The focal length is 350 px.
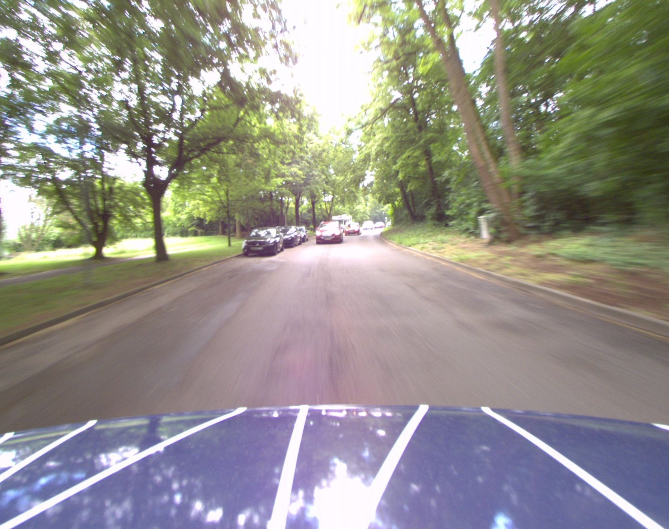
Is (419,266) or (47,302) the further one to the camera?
(419,266)

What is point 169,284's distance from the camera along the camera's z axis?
32.7 ft

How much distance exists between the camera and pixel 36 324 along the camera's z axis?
592 centimetres

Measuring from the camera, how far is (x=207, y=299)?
8.12 metres

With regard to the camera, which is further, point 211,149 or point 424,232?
point 424,232

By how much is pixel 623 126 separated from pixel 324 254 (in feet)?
46.8

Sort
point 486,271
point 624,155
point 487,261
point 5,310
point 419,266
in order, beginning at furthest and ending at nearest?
point 419,266 > point 487,261 > point 486,271 > point 624,155 > point 5,310

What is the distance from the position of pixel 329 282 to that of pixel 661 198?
761 centimetres

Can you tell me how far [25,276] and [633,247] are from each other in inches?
837

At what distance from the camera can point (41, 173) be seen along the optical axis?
65.6ft

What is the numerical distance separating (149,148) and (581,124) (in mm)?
14662

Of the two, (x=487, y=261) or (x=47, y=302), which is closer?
(x=47, y=302)

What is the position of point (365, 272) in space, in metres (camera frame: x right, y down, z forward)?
(0.99, 0.22, 12.10)

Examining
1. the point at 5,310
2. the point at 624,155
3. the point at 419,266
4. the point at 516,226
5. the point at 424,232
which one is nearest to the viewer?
the point at 5,310

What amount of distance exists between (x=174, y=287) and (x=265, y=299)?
350cm

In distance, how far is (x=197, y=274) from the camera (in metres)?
12.1

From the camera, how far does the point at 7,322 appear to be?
6.05 m

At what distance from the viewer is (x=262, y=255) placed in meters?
17.5

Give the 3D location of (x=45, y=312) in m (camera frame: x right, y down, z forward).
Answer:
(-5.72, 0.94, 6.62)

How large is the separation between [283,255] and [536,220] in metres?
11.5

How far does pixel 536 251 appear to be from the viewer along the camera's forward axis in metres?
10.6

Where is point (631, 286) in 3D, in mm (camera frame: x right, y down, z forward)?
(4960, 328, 6493)

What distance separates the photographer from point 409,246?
61.0ft
